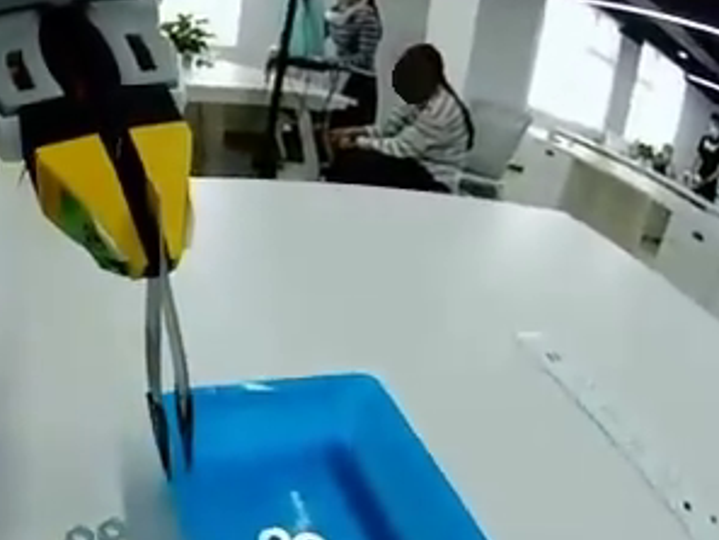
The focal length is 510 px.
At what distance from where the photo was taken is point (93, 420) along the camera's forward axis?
0.266 metres

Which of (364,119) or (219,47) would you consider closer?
(364,119)

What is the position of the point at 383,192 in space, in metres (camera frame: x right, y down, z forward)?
(0.044, -0.132, 0.868)

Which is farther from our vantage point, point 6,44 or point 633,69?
point 633,69

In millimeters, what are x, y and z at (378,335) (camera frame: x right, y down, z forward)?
(17, 55, 437)

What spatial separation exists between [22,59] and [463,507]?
10.06 inches

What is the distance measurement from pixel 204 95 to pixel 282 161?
544mm

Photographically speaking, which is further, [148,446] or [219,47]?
[219,47]

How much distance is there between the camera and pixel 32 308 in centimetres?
35.0

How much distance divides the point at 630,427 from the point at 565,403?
0.243 ft

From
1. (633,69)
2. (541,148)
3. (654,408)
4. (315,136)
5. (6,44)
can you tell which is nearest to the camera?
(6,44)

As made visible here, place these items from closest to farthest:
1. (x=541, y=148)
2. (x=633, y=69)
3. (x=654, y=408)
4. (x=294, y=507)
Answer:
(x=294, y=507) → (x=654, y=408) → (x=541, y=148) → (x=633, y=69)

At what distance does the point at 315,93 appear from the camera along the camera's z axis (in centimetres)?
223.0

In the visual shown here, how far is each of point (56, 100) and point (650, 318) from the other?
769mm

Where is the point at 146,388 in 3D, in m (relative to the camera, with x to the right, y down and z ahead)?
(-0.138, 0.076, 0.305)

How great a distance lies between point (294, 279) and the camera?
1.626ft

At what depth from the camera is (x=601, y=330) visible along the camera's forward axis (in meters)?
0.581

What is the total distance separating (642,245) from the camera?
341.1cm

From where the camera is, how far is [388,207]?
2.620 ft

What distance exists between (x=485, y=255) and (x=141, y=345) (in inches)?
19.47

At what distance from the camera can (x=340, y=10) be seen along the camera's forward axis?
6.206ft

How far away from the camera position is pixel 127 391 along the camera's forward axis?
298mm

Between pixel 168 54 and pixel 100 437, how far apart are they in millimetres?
214
